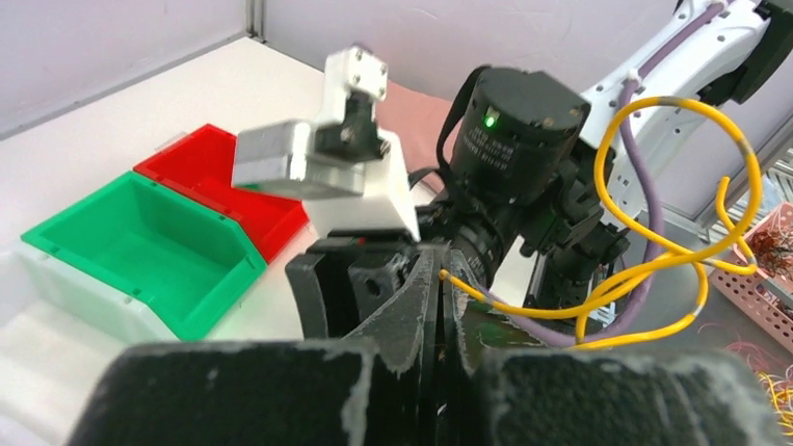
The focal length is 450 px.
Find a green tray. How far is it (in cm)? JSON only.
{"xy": [136, 235], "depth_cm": 52.6}
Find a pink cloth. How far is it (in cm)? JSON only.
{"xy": [412, 112], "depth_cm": 80.0}
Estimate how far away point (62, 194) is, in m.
0.54
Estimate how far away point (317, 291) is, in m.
0.19
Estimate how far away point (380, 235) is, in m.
0.21
